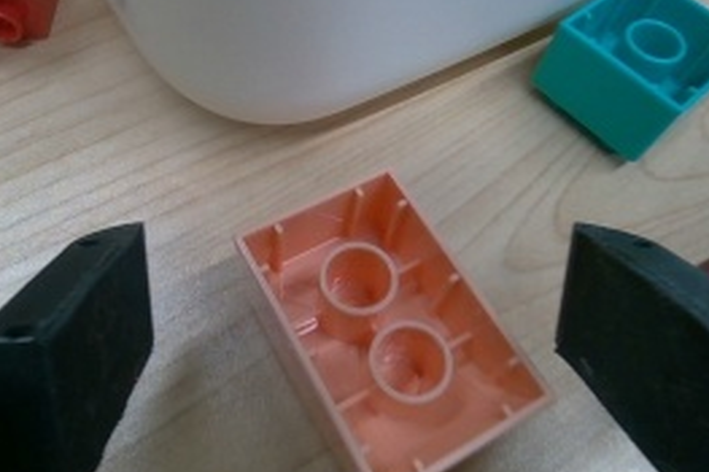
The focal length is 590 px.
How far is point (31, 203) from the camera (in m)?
0.128
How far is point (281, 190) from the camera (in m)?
0.132
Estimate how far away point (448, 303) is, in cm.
9.6
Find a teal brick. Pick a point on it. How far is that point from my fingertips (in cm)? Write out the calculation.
Where the fingertips would meet: at (349, 266), depth ≈ 11.4 cm
Teal brick: at (642, 52), depth ≈ 12.7 cm
Ahead = object depth − fingertip depth = 12.7 − 11.4 = 1.3 cm
Right of the fingertips ≈ 6.5 cm
Down from the fingertips ≈ -4.6 cm
Distance = √(ahead² + right² + down²) = √(1.3² + 6.5² + (-4.6)²) = 8.1 cm
